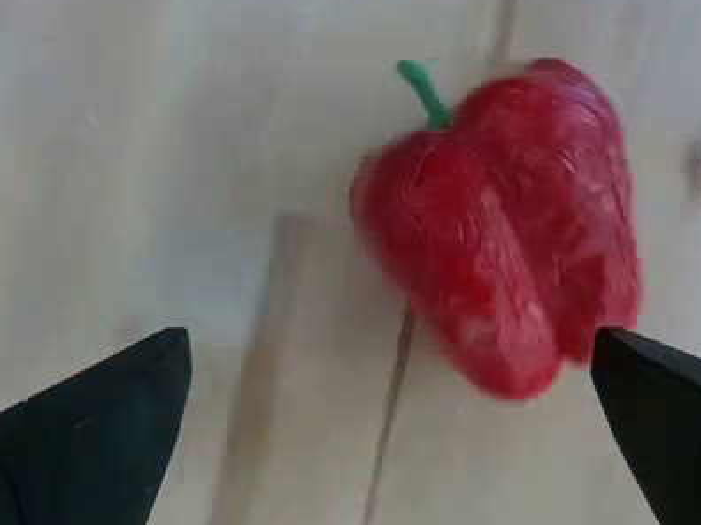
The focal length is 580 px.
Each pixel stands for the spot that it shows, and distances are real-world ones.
The Euclidean distance from point 441,91 to point 15,311 measures 14.8 centimetres.
From the viewpoint of this photo, point 192,91 is 18.1 centimetres away.
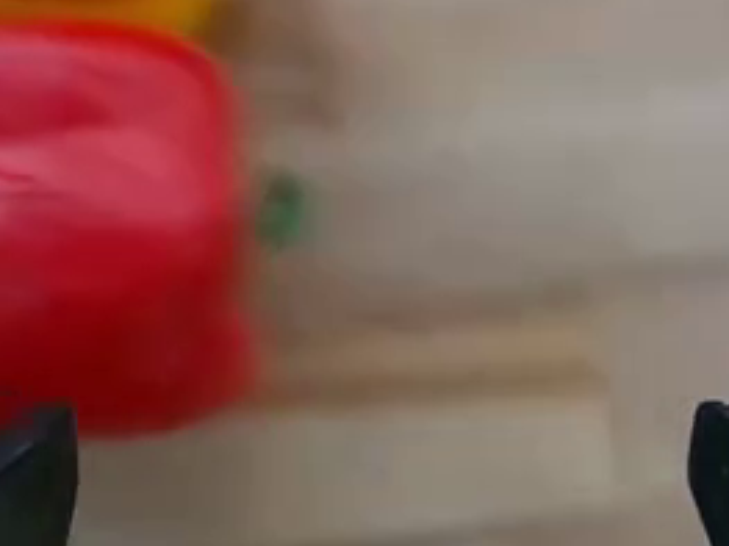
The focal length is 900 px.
The Euclidean distance from point 95,317 to point 708,242 measures 13.6 centimetres.
From the viewpoint of this photo, point 1,275 is 13.2 centimetres away.
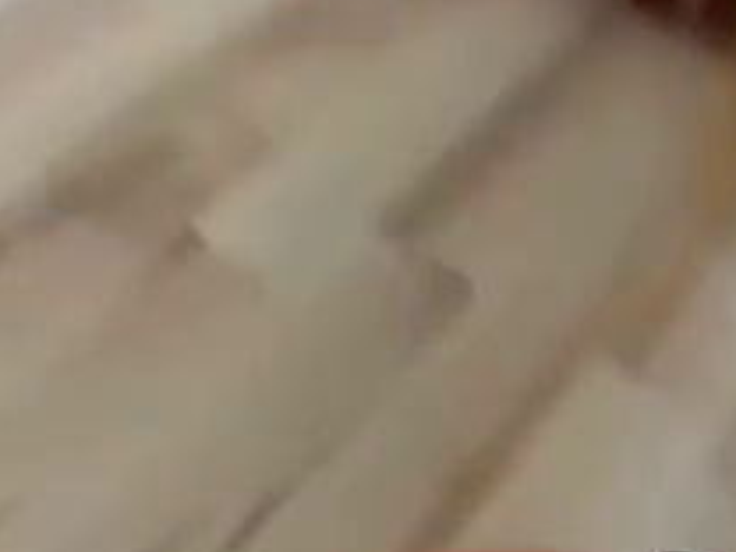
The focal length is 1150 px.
The Euclidean distance from point 334,391 to point 617,486 measures 8.8 centimetres.
From the viewpoint of this photo, point 560,143 is 46.2 centimetres away.
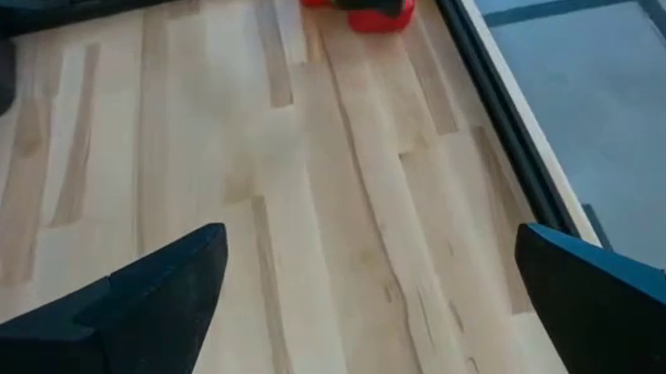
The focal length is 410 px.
The Euclidean distance from point 628,106 to point 281,168 measures 150.8 centimetres.
From the viewpoint of this photo, point 603,125 is 138.2 centimetres away.
